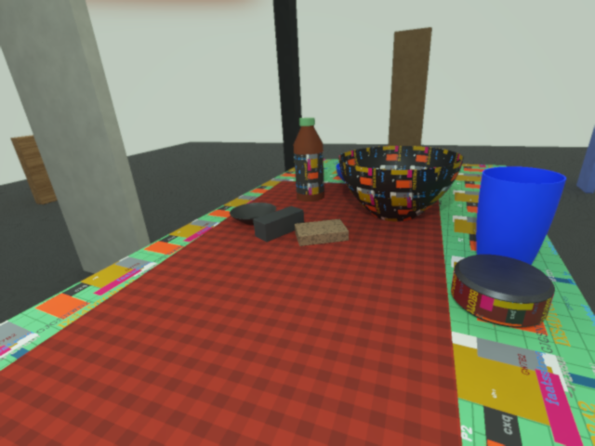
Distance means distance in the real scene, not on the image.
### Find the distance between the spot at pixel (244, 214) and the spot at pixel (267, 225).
12 cm

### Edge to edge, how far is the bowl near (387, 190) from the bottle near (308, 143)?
6 cm

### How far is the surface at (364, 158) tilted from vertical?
14°

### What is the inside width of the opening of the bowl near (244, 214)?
8 cm

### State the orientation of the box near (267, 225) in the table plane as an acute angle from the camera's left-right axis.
42°

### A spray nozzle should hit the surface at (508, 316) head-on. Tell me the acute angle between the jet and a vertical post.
90°

